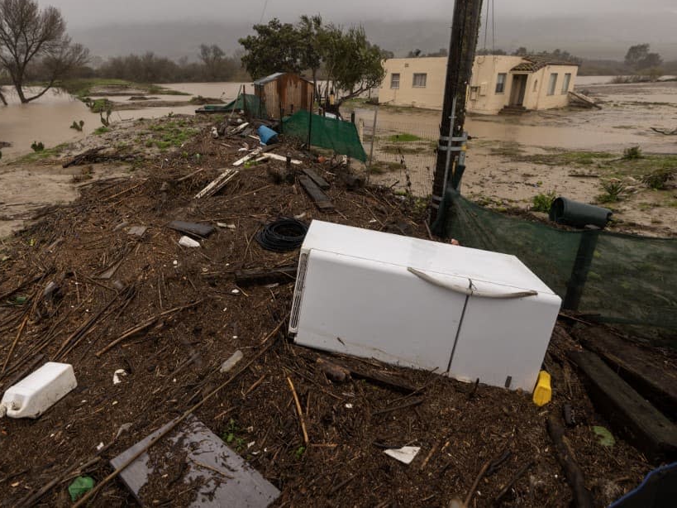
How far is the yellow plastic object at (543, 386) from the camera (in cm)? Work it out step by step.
Opposite edges: (547, 372), (539, 406)
True size: about 25.5 cm
Size in pixels = sqrt((547 - 539)^2 + (406 - 372)^2) = 35 px
Focal length: about 380 px
Depth = focal length * true size / size in pixels = 380 * 25.5 / 35 = 276.9 cm
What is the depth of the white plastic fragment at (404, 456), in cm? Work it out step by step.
Opposite edges: (383, 451), (419, 451)
True size: about 22.9 cm
Size in pixels = 419 - 383 = 36 px
Depth = focal length * true size / size in pixels = 380 * 22.9 / 36 = 241.7 cm
